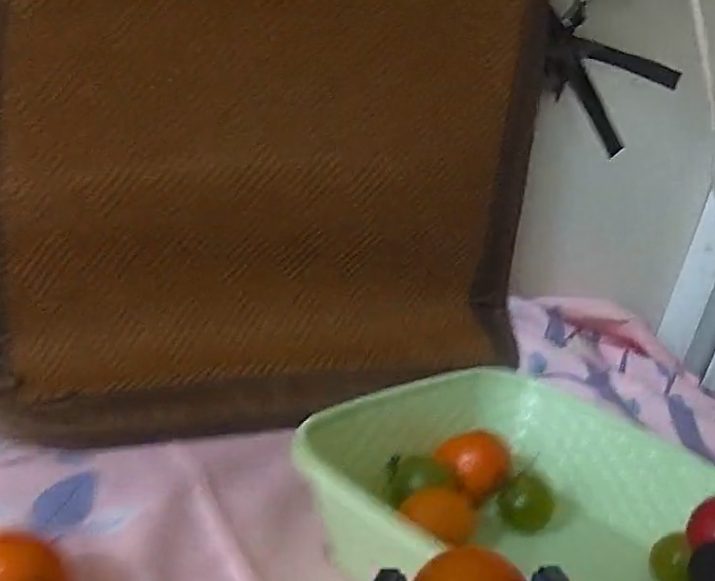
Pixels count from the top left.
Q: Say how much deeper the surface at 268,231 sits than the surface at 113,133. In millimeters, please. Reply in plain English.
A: Behind the surface at 113,133, at a greater camera distance, sits the surface at 268,231, by 60 mm.
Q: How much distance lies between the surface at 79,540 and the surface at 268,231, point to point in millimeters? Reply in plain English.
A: The estimated distance from the surface at 268,231 to the surface at 79,540 is 225 mm.
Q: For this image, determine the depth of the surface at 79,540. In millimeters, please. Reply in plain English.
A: In camera coordinates, the surface at 79,540 has a depth of 258 mm.
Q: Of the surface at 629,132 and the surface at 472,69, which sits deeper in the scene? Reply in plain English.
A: For the surface at 629,132 versus the surface at 472,69, the deeper object is the surface at 629,132.
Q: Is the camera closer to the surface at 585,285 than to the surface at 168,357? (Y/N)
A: N
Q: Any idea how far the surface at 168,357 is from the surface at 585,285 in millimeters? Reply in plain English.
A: The vector from the surface at 168,357 to the surface at 585,285 has a length of 372 mm.
